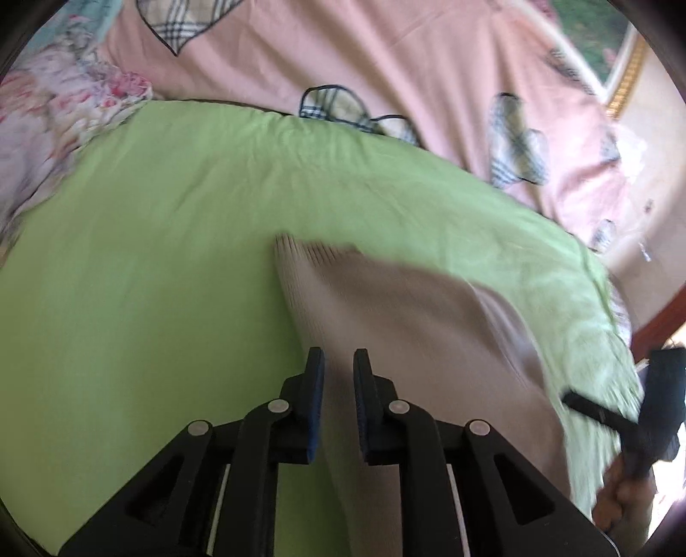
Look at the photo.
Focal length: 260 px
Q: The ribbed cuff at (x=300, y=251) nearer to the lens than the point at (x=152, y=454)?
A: No.
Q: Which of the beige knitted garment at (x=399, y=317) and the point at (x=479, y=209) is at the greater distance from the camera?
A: The point at (x=479, y=209).
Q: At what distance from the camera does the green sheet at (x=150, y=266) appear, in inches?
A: 6.7 inches.
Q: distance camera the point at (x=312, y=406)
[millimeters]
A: 79 millimeters.
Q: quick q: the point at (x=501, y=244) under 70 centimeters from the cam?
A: Yes.
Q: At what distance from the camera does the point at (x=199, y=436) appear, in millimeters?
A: 61 millimeters.
